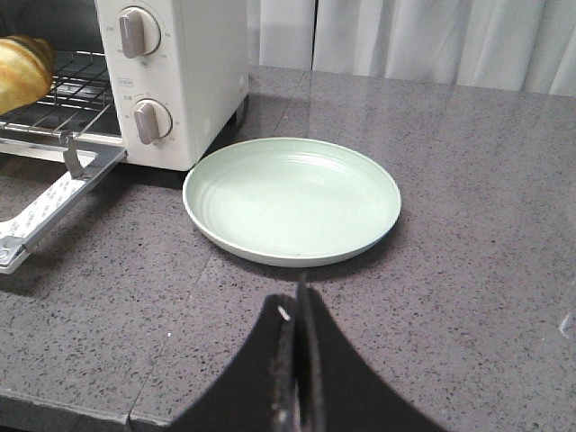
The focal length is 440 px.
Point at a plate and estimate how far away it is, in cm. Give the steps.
Position in the image: (279, 202)
Opposite edges: (184, 202), (400, 202)
Apparent span = 400 − 184 = 216 px
Physical span ≈ 18.9 cm
Depth = focal length × physical span ÷ apparent span = 440 × 18.9 ÷ 216 = 38.5 cm
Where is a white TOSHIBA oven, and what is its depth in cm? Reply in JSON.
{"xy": [150, 76], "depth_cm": 36.8}
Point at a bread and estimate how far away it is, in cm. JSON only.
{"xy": [27, 58], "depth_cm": 39.4}
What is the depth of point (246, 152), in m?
0.467
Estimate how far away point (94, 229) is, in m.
0.387
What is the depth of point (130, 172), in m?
0.465
